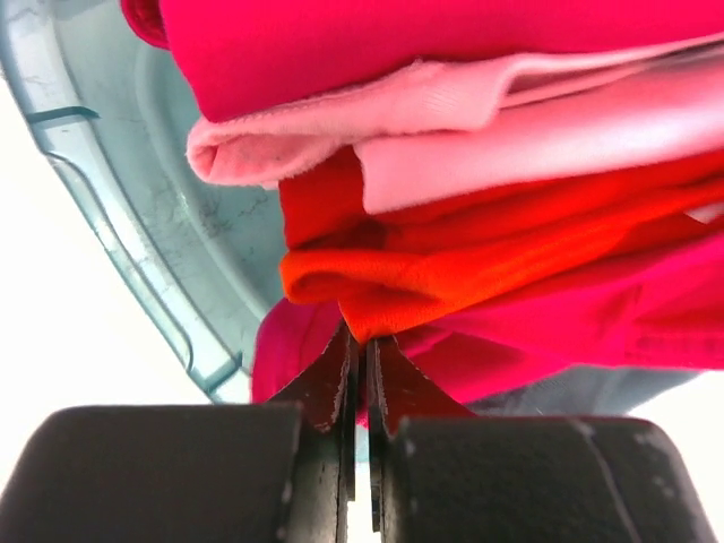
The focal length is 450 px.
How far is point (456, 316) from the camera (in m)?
0.118
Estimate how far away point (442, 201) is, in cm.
10.7
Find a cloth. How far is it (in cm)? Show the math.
Pixel: (393, 268)
Opposite edges: (287, 246), (658, 246)
Size in pixels = 658 − 287 = 371 px
True size ≈ 9.5 cm
Distance from the camera = focal length × true size / size in pixels = 450 × 9.5 / 371 = 11.5 cm
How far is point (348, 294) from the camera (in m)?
0.119
